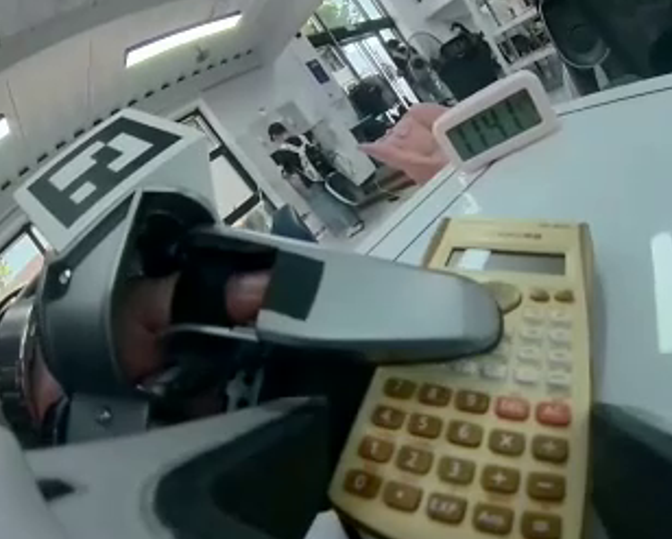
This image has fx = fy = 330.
<question>From where the camera sits, does point (633, 14) lie nearer than the calculator at (492, 402)?</question>
<answer>No.</answer>
<question>If I drew a straight line from point (483, 12) to the calculator at (492, 402), how long would it be, in mm?</question>
<answer>roughly 3429 millimetres</answer>
<question>At what distance from the camera does point (522, 84) appear, in mm?</question>
<answer>Looks like 269 millimetres.</answer>
<question>I'm wondering how far point (633, 14) is from point (465, 485). (in mm)</question>
<answer>Roughly 975 millimetres.</answer>
<question>how far away is point (465, 485) from the camera in this shot
(in mm)</question>
<answer>Somewhere near 70 millimetres.</answer>
<question>Along the viewing direction, how far away is point (664, 372), in mm?</question>
<answer>Close to 74 millimetres.</answer>
<question>Depth comparison between point (483, 12) and point (662, 361): which is farther?</question>
<answer>Point (483, 12), by depth.</answer>
